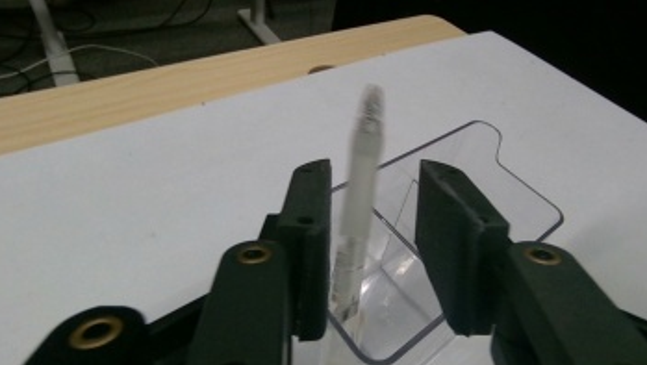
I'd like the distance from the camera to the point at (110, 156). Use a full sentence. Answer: Relative to the camera, the point at (110, 156) sits at a depth of 29.2 centimetres.
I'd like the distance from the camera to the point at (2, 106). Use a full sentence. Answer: Relative to the camera, the point at (2, 106) sits at a depth of 34.1 centimetres.
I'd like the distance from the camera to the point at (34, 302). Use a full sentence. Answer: Relative to the camera, the point at (34, 302) sits at a depth of 21.5 centimetres.
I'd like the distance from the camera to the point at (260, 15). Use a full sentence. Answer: Relative to the camera, the point at (260, 15) sits at a depth of 176.0 centimetres.
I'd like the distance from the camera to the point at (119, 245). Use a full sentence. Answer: Relative to the camera, the point at (119, 245) sits at a depth of 24.4 centimetres.
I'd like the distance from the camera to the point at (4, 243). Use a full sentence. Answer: Relative to the camera, the point at (4, 243) sits at a depth of 23.7 centimetres.
